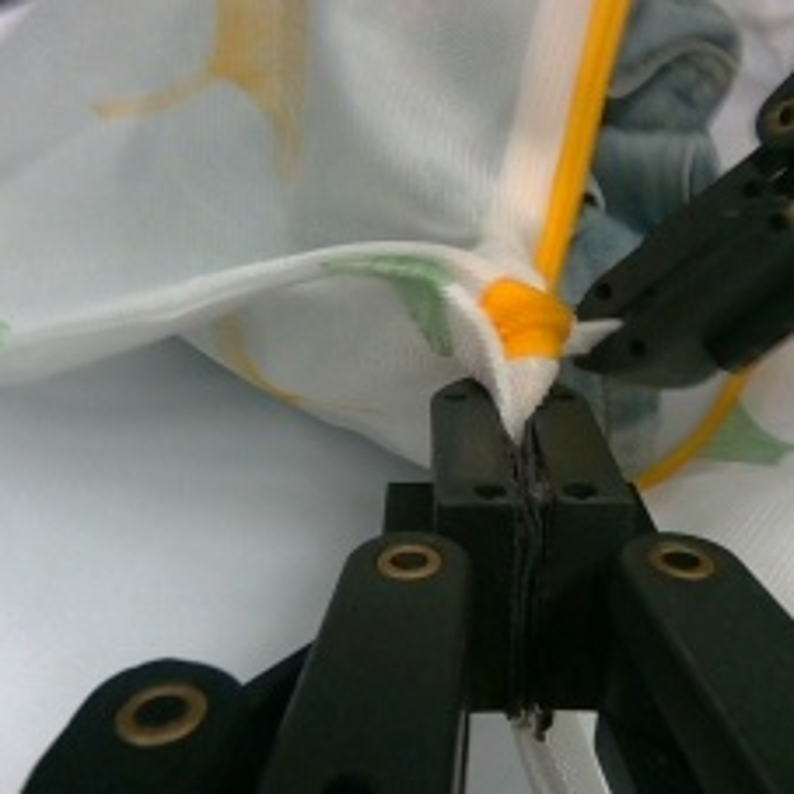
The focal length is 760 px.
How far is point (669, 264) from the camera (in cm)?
12.5
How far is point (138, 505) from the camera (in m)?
0.223
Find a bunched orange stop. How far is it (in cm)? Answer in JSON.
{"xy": [526, 320], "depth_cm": 10.5}
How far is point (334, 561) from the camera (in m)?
0.213
